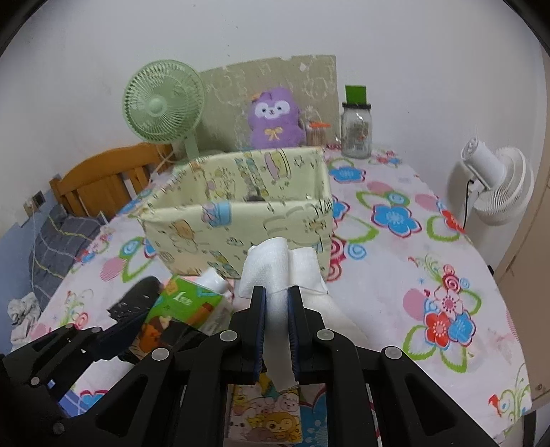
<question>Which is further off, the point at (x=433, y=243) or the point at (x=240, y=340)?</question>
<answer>the point at (x=433, y=243)</answer>
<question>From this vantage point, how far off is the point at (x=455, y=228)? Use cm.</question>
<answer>25.9 centimeters</answer>
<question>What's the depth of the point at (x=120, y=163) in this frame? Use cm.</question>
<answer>69.3 centimeters</answer>
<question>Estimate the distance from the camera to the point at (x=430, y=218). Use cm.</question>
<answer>28.7 centimeters</answer>
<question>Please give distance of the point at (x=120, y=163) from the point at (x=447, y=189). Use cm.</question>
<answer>126.9 centimeters</answer>
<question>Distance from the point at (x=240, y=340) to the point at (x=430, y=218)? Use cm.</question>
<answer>34.2 centimeters</answer>
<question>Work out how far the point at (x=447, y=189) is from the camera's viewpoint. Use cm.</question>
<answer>63.8 centimeters</answer>
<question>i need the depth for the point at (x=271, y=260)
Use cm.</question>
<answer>11.9 centimeters</answer>
